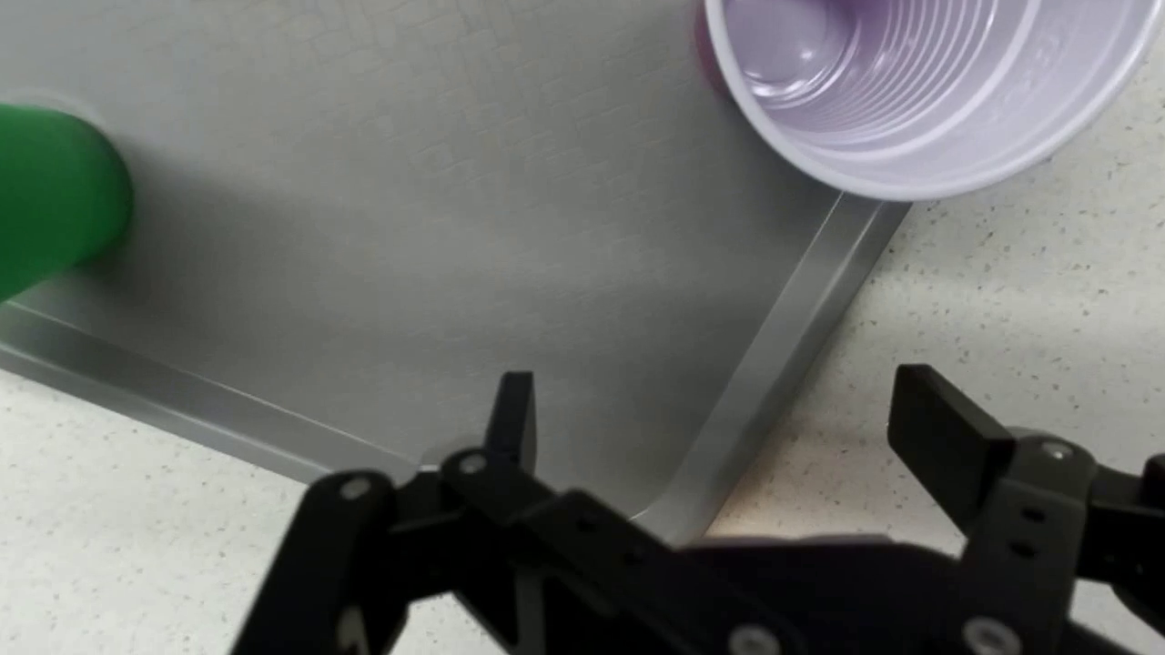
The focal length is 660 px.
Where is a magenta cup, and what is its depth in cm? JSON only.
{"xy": [909, 91], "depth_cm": 19.6}
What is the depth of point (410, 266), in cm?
26.9
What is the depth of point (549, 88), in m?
0.247
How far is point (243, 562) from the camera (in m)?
0.318
